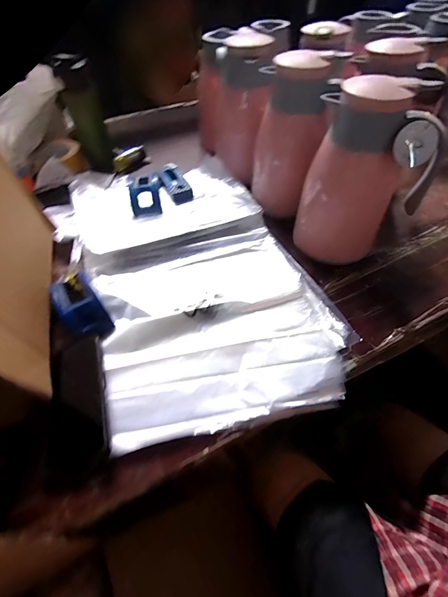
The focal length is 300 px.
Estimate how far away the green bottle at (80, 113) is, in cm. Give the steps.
Endpoints: (65, 53), (101, 171)
Real span ≈ 28.0 cm
Span in pixels = √((101 - 65)² + (171 - 53)²) = 123 px
Depth = focal length · real span / span in pixels = 300 · 28.0 / 123 = 68.3 cm
